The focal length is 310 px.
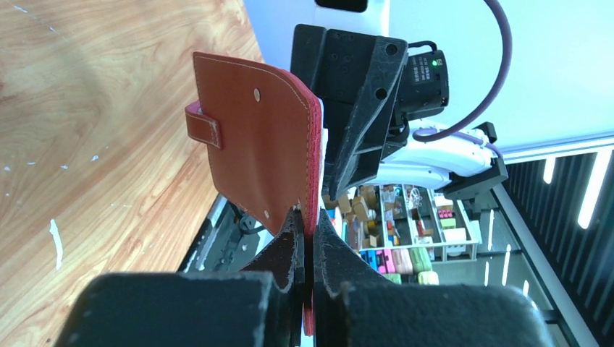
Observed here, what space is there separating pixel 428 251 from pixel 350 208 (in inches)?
51.00

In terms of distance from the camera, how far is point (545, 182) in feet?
12.513

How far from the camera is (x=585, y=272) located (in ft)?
11.001

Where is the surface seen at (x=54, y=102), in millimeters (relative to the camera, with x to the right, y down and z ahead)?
(-188, -54, 225)

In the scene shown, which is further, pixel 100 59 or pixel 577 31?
pixel 577 31

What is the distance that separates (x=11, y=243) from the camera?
0.188m

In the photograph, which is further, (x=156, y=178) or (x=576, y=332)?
(x=576, y=332)

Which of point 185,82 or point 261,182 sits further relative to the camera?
point 185,82

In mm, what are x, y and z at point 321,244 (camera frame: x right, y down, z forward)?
(3, 21, 97)

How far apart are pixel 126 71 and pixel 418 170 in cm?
40.3

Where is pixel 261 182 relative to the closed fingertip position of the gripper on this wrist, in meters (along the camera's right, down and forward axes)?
(-0.026, -0.014, 0.018)

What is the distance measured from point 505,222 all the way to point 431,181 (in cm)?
467.9

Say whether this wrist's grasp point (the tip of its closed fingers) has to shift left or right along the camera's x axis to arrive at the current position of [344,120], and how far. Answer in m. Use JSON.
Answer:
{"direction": "right", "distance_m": 0.025}

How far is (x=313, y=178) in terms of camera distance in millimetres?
117

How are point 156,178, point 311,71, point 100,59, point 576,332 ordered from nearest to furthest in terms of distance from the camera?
point 311,71 → point 100,59 → point 156,178 → point 576,332

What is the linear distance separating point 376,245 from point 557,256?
2239mm

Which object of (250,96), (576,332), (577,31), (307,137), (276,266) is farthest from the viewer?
(576,332)

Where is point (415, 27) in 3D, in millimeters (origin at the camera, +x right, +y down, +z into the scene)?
(212, -310, 643)

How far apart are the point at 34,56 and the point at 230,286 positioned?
0.914 feet

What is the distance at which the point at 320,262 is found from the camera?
0.085m

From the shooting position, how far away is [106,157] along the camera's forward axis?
0.261m

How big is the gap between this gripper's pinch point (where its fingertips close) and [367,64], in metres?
0.128

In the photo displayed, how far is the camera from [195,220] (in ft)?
1.200

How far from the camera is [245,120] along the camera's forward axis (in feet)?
0.535

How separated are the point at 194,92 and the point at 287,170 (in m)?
0.315

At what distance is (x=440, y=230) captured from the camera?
451.8 cm

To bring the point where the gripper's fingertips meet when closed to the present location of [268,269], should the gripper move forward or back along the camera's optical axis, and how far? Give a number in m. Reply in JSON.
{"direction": "back", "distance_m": 0.071}
